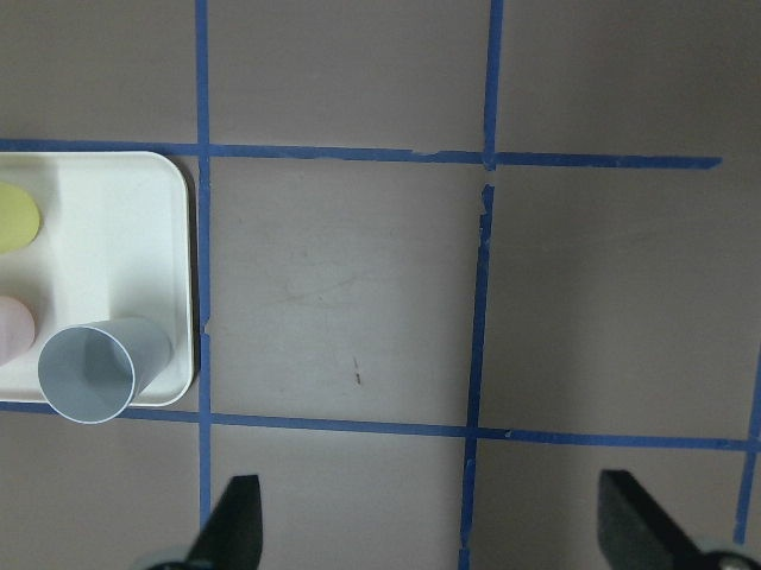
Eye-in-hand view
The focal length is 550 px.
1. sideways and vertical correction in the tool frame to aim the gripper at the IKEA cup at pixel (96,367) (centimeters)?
Left: 25.9 cm, then down: 4.6 cm.
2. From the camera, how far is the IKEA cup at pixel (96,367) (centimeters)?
46.9 cm.
